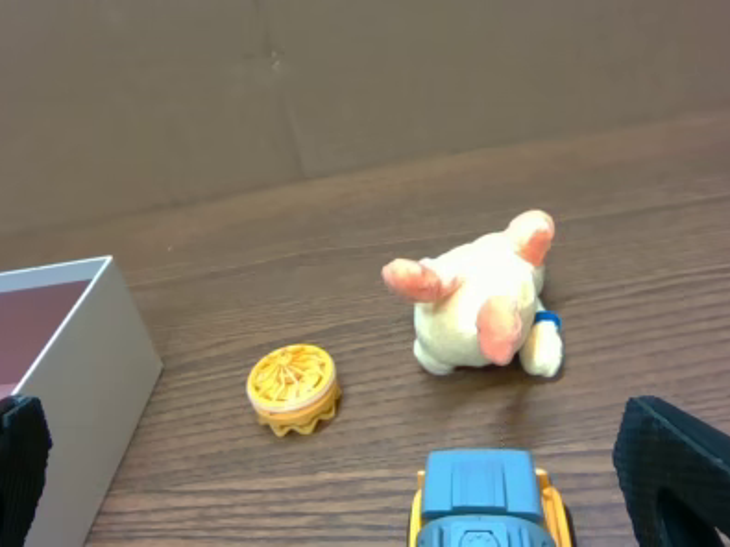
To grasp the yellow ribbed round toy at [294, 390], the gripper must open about 5 cm.
